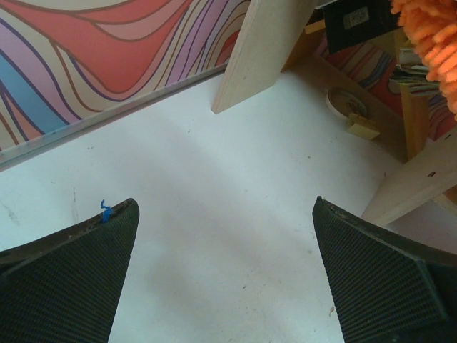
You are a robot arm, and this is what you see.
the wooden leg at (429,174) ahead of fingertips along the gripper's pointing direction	4 inches
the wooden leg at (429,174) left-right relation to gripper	Right
